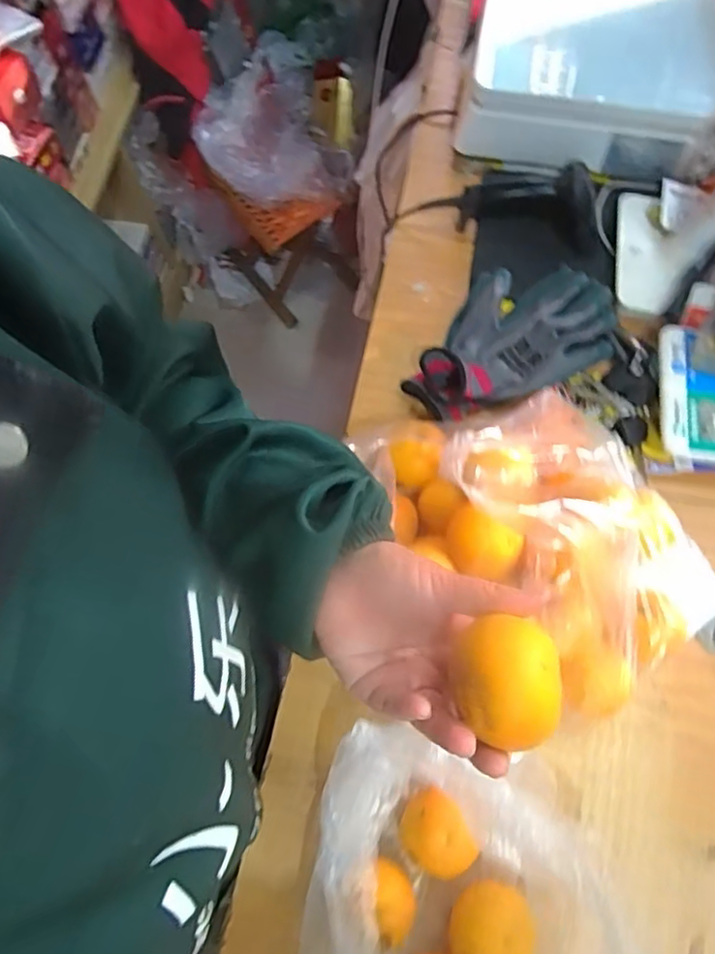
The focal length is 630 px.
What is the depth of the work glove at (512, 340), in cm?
63.3
